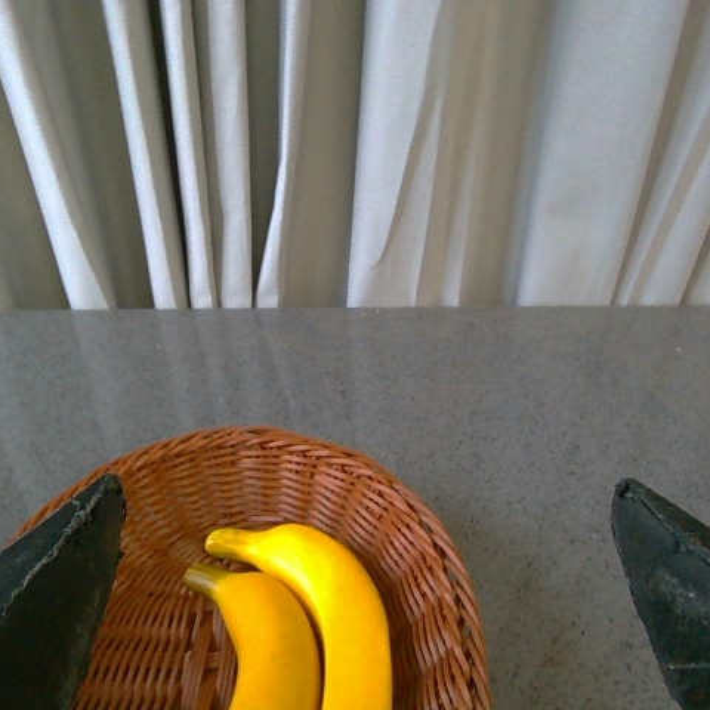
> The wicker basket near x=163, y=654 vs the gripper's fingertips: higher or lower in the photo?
The wicker basket near x=163, y=654 is lower in the photo.
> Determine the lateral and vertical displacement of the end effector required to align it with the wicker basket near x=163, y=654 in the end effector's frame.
91 mm left and 220 mm down.
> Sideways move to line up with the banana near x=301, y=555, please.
Should be 19 mm left.
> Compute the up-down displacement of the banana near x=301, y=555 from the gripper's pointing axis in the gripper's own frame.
178 mm down in the tool frame.
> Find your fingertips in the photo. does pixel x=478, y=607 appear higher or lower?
Pixel x=478, y=607 is lower in the photo.
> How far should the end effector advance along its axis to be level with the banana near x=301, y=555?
Around 146 mm forward.
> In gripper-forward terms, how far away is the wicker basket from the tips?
Estimated 115 mm.
